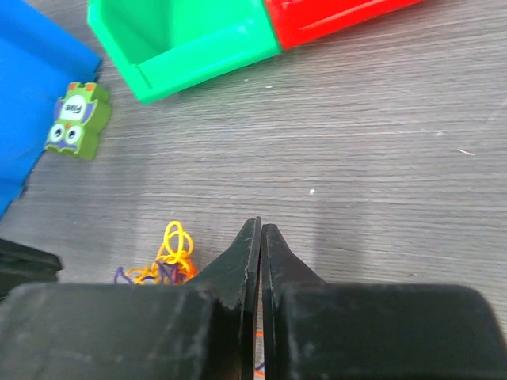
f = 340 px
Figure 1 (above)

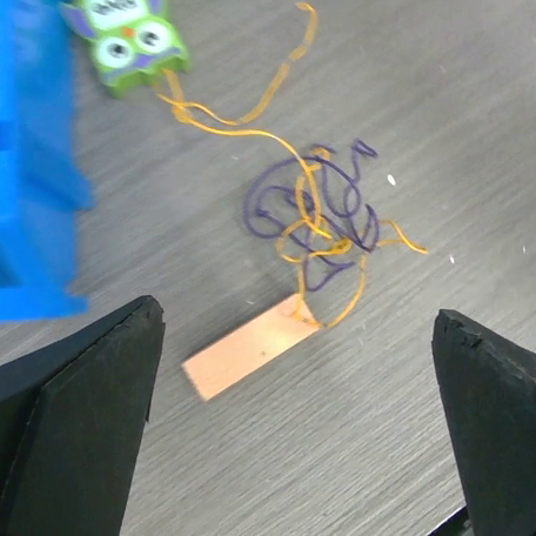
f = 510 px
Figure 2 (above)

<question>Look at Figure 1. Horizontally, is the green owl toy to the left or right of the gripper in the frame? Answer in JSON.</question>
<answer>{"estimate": "left"}</answer>
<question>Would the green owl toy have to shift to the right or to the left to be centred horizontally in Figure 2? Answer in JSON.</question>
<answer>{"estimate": "right"}</answer>
